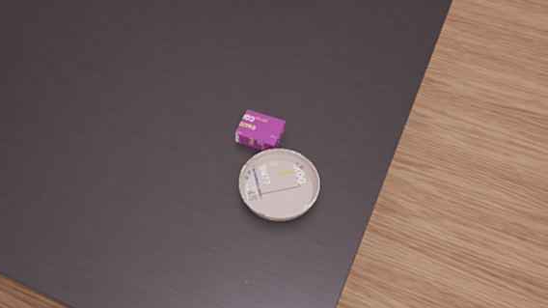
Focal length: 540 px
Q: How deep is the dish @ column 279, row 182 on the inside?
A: 2.5 cm.
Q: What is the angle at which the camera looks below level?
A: 56°.
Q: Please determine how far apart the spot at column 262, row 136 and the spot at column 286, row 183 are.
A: 9.4 cm.
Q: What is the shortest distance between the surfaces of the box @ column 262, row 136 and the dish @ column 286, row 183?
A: 0.8 cm.
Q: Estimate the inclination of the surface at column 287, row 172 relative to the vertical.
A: 90°.
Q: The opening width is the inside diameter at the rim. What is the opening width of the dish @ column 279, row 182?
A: 12.9 cm.
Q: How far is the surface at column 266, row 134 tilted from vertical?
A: 90°.
